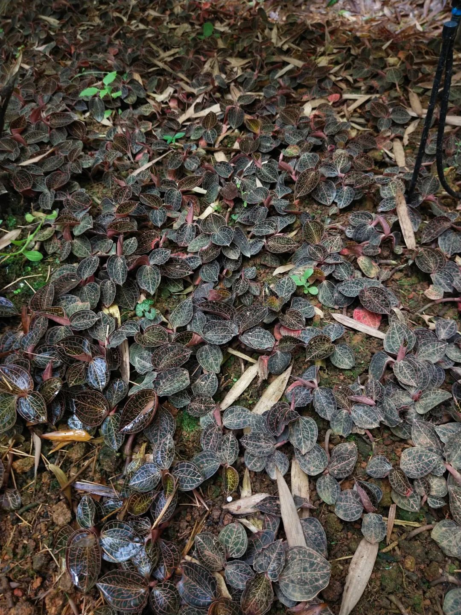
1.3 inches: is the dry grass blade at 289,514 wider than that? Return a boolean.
False
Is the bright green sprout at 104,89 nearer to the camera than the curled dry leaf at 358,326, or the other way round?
curled dry leaf
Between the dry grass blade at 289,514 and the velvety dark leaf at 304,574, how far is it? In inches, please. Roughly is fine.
2
